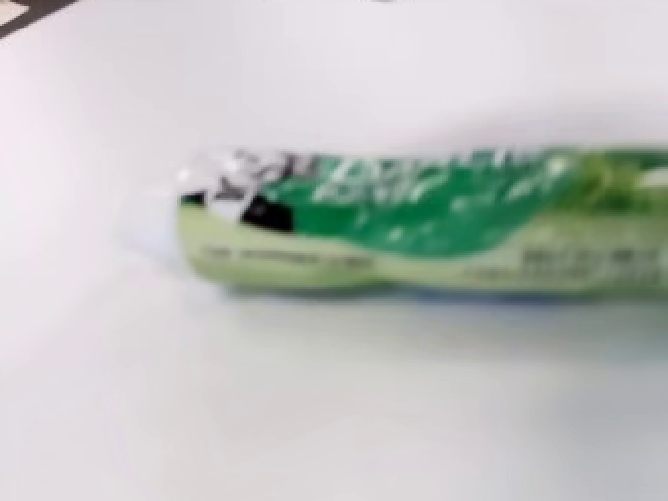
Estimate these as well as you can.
Of the spot at x=445, y=303 and the tube near x=549, y=219, which sits deeper in the scene? Use a full sentence.
Comparing how far the spot at x=445, y=303 and the tube near x=549, y=219 are from the camera, the farther is the spot at x=445, y=303.

Along the viewing direction, how far away is the spot at x=338, y=256? Use a full sentence.
From where the picture was taken, the spot at x=338, y=256 is about 134 mm away.

What's the distance from my viewpoint to the spot at x=551, y=238? Use a full sentence.
The camera's distance to the spot at x=551, y=238 comes out to 118 mm.

The spot at x=445, y=303 to the spot at x=338, y=256, how far? Use a full sentence.
The actual distance between the spot at x=445, y=303 and the spot at x=338, y=256 is close to 20 mm.

From this vantage point, how far off is the spot at x=360, y=266? Use a full sentence.
The picture puts the spot at x=360, y=266 at a depth of 133 mm.

Distance, the tube near x=549, y=219 to the spot at x=551, y=238? Use a full sentence.
The tube near x=549, y=219 and the spot at x=551, y=238 are 3 mm apart.

How far off is the spot at x=360, y=266 from the spot at x=553, y=252? Use a full sentence.
Taking depth into account, the spot at x=553, y=252 and the spot at x=360, y=266 are 32 mm apart.

